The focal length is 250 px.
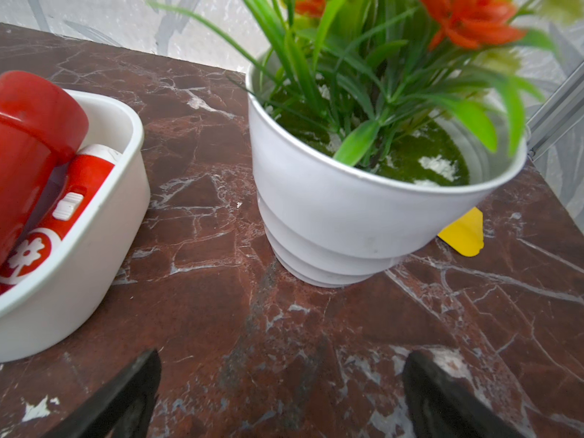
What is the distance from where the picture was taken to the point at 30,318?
102 millimetres

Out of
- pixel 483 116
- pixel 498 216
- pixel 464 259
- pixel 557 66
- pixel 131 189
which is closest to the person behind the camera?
pixel 483 116

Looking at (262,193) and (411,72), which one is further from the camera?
(262,193)

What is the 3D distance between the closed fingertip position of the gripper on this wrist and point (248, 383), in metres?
0.064

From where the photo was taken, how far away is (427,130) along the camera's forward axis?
0.146 meters

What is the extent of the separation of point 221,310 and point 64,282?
85 millimetres

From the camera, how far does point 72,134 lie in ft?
0.494

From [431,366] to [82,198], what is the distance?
20.1 centimetres

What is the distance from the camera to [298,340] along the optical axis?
0.160 meters

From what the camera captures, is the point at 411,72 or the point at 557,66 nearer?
the point at 411,72

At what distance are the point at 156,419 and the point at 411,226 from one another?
15.4 cm

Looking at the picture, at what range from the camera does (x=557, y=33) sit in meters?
0.333

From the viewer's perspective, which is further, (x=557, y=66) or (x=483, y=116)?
(x=557, y=66)

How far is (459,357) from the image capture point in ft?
0.562

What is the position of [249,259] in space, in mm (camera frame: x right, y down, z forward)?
(-33, 29, 188)

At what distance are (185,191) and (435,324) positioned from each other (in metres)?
0.223

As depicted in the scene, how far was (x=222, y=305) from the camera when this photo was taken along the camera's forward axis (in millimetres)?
165

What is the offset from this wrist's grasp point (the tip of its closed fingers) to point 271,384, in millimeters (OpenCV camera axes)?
(-8, 39, 48)

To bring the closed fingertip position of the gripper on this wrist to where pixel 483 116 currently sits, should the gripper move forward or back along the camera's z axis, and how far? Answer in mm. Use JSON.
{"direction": "back", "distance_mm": 19}

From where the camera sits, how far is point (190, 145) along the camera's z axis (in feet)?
0.837

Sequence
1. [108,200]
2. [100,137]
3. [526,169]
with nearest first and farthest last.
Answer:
[108,200] → [100,137] → [526,169]

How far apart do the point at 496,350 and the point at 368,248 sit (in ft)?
0.471

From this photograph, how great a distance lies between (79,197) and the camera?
0.491 feet

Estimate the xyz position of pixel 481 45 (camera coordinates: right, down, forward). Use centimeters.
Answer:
(5.5, -4.7, 7.5)

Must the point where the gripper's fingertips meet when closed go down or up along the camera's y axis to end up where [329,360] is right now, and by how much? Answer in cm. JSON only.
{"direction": "down", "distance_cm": 3.2}

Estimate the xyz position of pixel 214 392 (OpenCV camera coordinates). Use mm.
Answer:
(-44, 91, 136)

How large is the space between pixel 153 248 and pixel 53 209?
6.2cm
